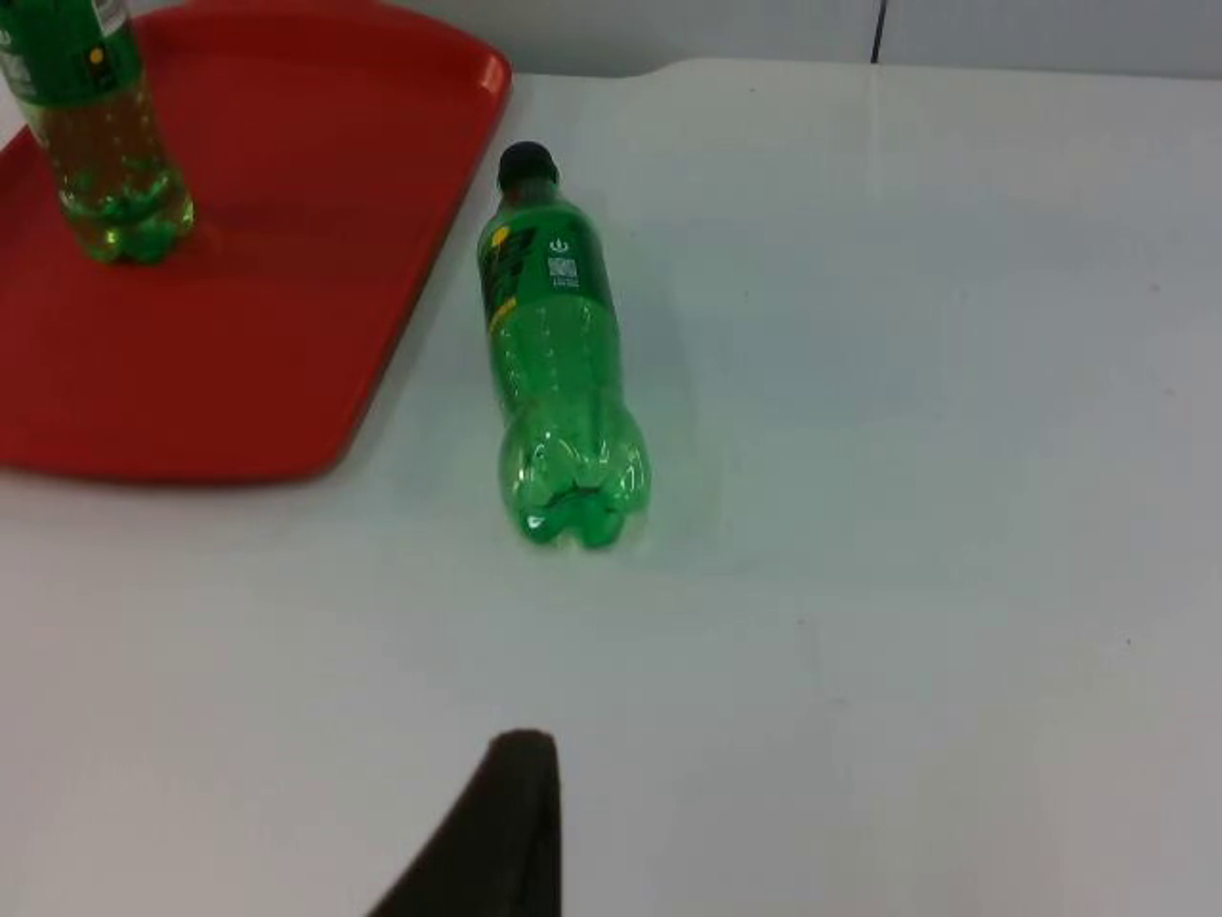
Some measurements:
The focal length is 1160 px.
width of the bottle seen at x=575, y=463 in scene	55 mm
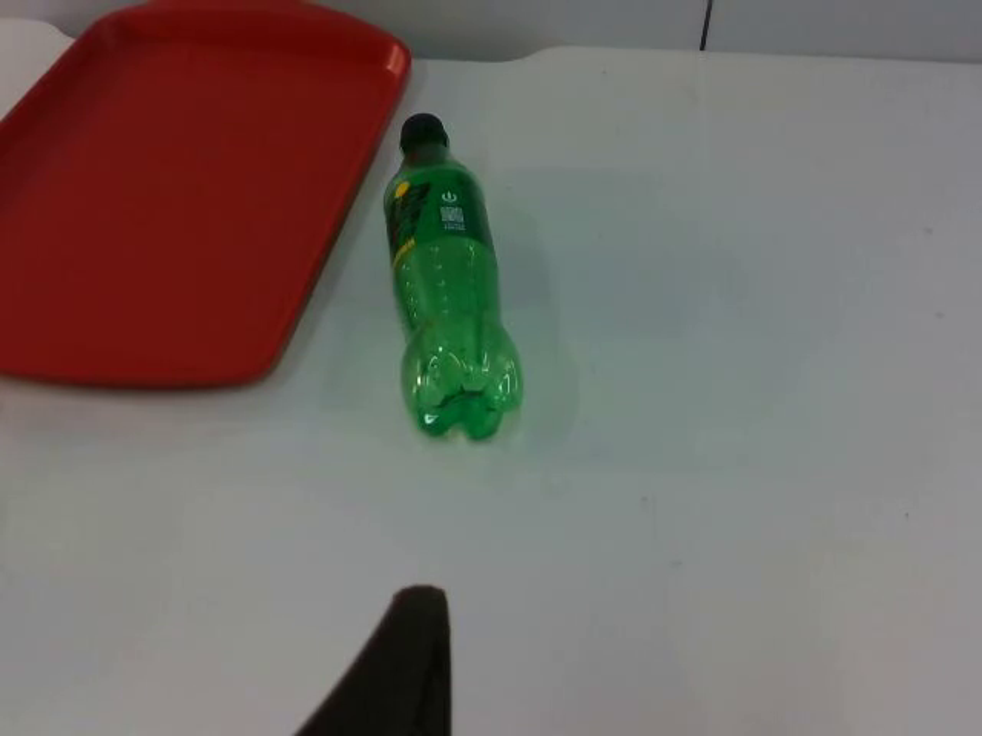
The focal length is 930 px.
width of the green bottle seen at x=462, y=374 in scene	56 mm
